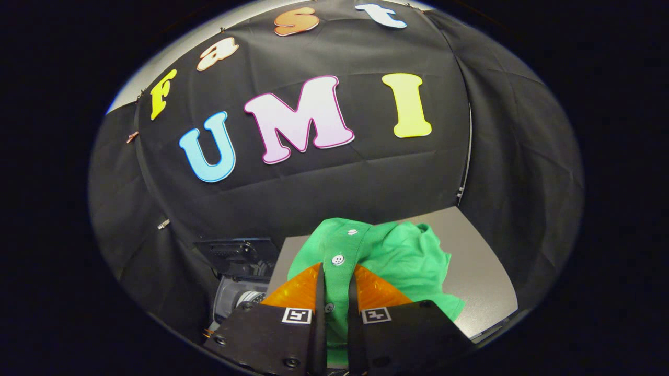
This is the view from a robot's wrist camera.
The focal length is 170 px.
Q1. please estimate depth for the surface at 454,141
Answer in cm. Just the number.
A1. 56.6

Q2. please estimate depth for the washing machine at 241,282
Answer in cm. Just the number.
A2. 46.1

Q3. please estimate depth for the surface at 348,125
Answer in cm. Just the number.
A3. 54.6

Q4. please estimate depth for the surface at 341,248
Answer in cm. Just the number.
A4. 13.6

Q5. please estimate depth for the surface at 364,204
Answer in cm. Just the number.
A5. 71.1

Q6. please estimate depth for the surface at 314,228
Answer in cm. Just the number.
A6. 76.9

